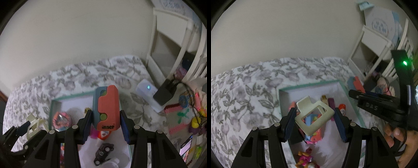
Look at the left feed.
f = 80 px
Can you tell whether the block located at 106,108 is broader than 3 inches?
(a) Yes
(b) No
(b) No
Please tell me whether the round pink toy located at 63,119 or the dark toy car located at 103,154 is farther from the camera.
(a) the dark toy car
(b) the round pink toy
(b) the round pink toy
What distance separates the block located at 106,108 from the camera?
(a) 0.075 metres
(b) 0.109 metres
(b) 0.109 metres
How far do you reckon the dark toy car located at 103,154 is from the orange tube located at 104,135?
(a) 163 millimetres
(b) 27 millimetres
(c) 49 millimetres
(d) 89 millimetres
(c) 49 millimetres
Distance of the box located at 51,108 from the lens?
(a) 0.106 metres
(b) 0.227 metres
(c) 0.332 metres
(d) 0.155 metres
(b) 0.227 metres
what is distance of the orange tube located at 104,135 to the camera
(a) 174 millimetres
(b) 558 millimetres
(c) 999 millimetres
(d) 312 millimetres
(a) 174 millimetres
